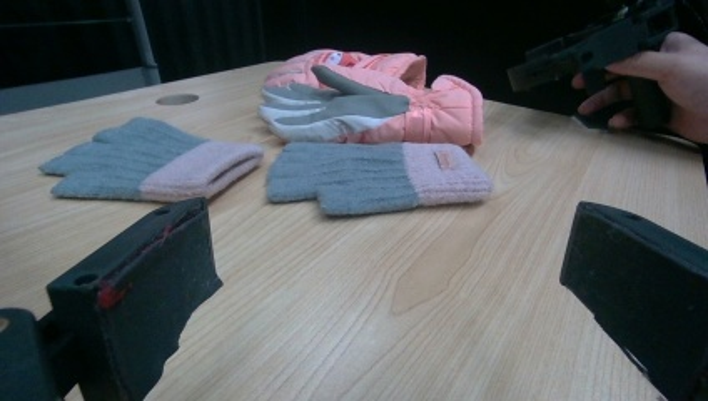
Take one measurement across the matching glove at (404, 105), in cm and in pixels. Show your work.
Real size ~ 20.8 cm
Endpoints: (264, 102), (481, 107)
Size in pixels = sqrt((481 - 264)**2 + (107 - 102)**2) = 217 px
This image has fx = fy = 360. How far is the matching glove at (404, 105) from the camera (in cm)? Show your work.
Depth = focal length * real size / size in pixels = 360 * 20.8 / 217 = 34.5 cm
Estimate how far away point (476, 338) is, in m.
0.157
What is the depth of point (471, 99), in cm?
30.5
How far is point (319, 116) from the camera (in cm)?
32.2
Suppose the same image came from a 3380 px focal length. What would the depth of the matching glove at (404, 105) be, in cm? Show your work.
Depth = focal length * real size / size in pixels = 3380 * 20.8 / 217 = 324.0 cm
